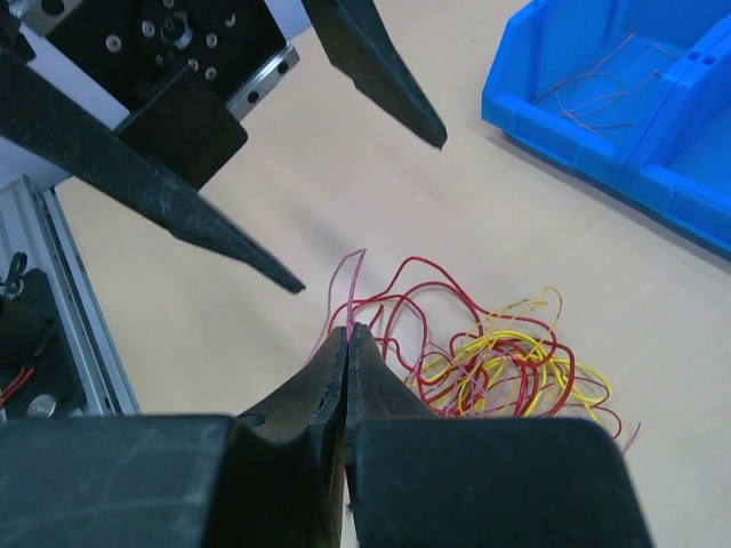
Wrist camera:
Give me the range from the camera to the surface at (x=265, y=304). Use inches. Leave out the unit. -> 17.0
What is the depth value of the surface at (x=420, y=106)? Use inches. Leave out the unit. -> 7.1
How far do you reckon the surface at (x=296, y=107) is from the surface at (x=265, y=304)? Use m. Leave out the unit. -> 0.279
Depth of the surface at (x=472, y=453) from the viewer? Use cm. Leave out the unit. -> 3.2
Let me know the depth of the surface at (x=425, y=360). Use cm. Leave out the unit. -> 37.3
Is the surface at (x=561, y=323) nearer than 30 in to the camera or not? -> yep
